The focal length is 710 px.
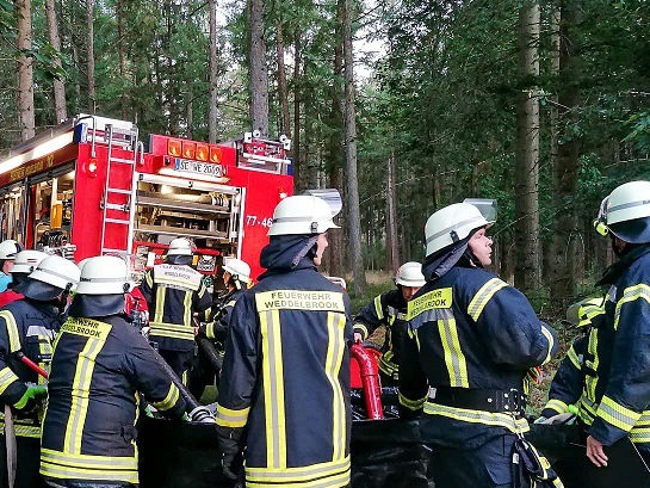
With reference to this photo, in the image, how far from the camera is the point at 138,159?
7669 millimetres

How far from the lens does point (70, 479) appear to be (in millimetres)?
3137

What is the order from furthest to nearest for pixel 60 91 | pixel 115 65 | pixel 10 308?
pixel 115 65 → pixel 60 91 → pixel 10 308

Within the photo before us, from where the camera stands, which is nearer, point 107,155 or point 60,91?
point 107,155

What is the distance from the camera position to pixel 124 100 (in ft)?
79.1

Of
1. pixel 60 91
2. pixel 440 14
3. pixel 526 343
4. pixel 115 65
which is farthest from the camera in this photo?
pixel 115 65

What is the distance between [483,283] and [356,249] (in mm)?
15034

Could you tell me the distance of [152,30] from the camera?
26300 mm

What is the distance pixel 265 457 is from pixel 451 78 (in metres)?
9.07

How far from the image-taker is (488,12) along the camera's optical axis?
31.1 feet

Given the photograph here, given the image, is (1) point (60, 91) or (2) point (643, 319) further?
(1) point (60, 91)

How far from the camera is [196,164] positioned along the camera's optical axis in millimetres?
8060

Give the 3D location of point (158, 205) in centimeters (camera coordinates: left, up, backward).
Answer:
(190, 43, -794)

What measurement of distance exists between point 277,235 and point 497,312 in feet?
3.26

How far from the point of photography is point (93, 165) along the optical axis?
7.39 metres

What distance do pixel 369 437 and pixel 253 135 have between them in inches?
229

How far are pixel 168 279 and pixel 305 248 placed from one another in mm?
3959

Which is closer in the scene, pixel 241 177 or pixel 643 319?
pixel 643 319

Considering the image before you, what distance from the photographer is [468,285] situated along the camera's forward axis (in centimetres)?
315

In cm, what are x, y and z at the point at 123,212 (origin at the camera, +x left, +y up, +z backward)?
(217, 34, -748)

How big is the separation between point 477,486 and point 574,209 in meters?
7.07

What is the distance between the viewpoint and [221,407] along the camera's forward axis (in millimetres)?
3031

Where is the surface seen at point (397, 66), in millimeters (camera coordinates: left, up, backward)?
(-1180, 2999, -12783)
